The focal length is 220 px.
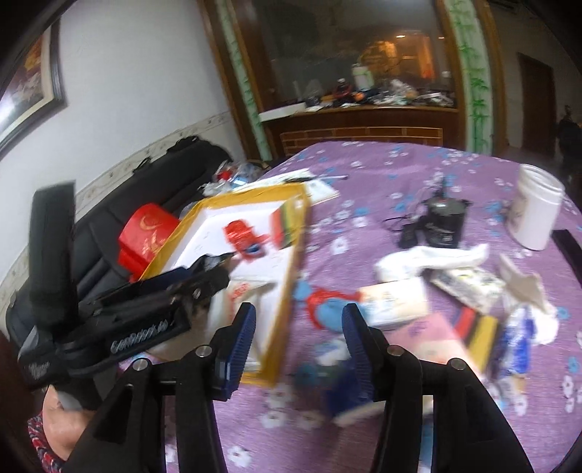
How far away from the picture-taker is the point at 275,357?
7.01 inches

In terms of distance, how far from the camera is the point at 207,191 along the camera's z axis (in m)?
1.13

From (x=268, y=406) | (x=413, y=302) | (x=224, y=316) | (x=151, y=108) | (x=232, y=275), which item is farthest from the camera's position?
(x=151, y=108)

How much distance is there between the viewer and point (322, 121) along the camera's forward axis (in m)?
1.12

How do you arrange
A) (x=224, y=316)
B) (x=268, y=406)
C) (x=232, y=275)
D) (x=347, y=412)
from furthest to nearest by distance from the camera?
(x=232, y=275) > (x=224, y=316) > (x=268, y=406) > (x=347, y=412)

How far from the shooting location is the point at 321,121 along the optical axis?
1126 mm

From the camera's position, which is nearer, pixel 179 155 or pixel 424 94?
pixel 424 94

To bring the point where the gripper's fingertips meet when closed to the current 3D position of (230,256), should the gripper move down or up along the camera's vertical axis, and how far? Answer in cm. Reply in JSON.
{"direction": "up", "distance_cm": 2.8}

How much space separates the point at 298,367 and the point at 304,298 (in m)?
0.07

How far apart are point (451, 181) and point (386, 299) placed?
348 mm

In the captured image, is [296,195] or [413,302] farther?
[296,195]

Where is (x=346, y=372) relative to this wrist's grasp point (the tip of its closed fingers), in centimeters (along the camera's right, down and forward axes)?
(3.6, 5.5, 1.7)

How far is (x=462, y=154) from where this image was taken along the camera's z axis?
46.3cm

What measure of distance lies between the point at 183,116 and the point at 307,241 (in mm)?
1588

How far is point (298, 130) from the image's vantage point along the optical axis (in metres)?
1.24

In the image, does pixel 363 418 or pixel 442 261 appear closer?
pixel 363 418

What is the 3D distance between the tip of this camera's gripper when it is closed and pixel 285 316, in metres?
0.09

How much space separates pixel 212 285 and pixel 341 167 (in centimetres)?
45.6

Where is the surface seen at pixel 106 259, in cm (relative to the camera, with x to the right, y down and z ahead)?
(-90.5, 4.4, 77.9)

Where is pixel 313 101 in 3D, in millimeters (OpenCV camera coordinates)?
(105, -965, 1222)

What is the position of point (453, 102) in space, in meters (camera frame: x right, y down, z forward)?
(0.791, -0.748, 0.734)

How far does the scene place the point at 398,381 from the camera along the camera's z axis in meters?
0.06

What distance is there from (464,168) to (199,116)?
67.89 inches

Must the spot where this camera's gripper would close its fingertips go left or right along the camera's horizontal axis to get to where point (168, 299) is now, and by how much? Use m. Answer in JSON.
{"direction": "left", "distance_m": 0.069}

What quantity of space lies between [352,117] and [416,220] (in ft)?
3.29

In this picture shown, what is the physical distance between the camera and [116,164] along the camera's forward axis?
945 millimetres

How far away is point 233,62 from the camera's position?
3.868 ft
